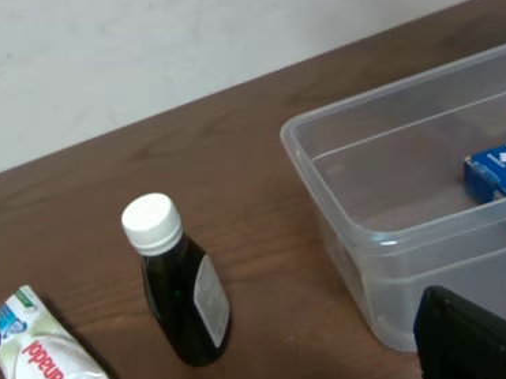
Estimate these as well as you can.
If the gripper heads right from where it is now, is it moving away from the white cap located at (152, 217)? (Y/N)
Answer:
Y
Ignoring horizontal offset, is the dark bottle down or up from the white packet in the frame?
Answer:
up
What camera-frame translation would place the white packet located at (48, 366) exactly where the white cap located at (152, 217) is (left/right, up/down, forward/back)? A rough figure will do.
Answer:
right: 7 centimeters, up: 10 centimeters, back: 4 centimeters
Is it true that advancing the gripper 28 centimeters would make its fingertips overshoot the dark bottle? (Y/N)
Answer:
Y
